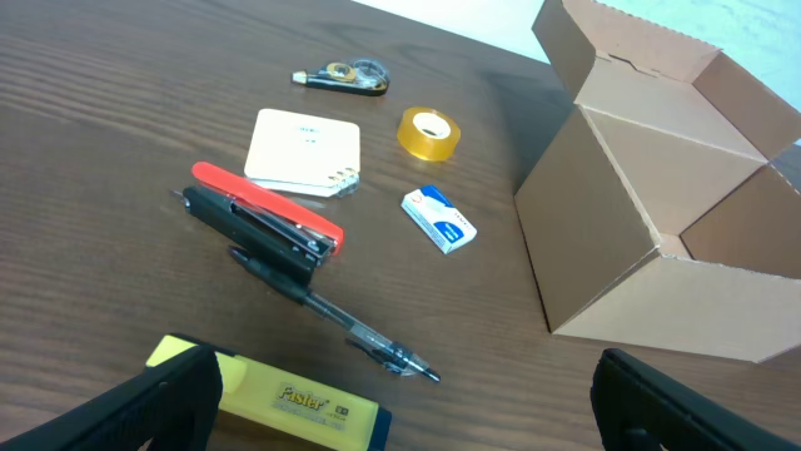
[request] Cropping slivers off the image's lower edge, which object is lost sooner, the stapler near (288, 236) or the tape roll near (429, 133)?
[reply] the stapler
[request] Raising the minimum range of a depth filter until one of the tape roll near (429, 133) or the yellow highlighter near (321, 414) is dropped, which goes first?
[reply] the yellow highlighter
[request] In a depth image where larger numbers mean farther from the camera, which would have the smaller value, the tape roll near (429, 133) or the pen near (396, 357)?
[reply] the pen
